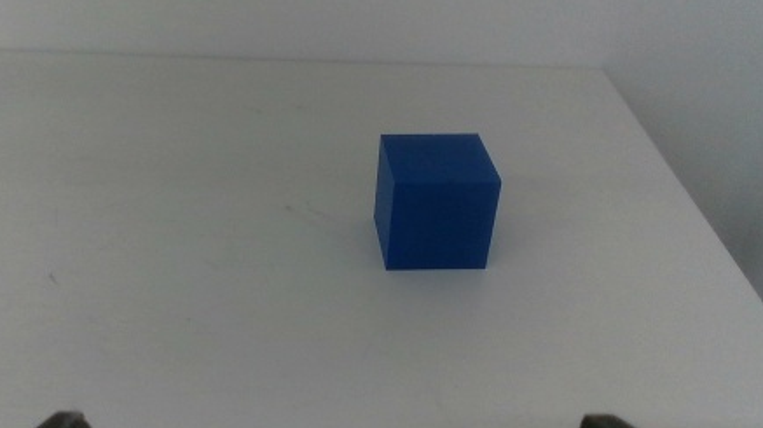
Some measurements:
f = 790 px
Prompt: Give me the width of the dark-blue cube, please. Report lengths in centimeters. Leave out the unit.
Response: 6.1

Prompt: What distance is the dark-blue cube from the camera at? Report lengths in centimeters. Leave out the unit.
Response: 37.5

